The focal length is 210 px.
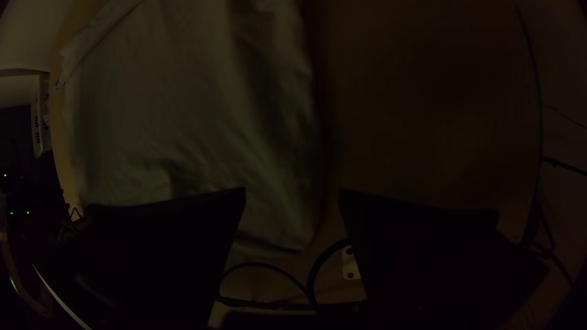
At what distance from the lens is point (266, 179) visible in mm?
204

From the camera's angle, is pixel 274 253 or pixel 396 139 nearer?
pixel 396 139

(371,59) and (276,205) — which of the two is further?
(276,205)

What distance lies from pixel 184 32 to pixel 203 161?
0.15 m

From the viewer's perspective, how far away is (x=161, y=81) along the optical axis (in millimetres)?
211

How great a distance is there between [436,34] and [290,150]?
0.611 feet

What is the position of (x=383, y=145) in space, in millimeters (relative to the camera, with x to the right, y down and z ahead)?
(83, 5, 178)

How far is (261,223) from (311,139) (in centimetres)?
10.8

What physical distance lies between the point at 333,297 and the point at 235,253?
0.462 ft

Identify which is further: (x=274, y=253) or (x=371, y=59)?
(x=274, y=253)

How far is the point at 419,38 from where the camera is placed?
0.512 ft

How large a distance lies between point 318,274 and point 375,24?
0.901ft

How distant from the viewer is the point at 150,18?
20.2 cm

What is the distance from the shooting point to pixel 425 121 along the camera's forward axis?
6.59 inches

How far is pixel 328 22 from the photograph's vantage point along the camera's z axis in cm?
17.0

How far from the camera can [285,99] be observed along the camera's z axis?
18.3cm

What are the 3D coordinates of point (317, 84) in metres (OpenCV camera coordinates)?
(0.022, -0.049, 0.181)

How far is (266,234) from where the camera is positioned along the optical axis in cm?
21.4

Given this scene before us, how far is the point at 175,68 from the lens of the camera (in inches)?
8.06

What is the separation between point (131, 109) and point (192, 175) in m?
0.14

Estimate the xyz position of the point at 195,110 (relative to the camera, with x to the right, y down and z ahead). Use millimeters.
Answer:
(-103, -31, 207)
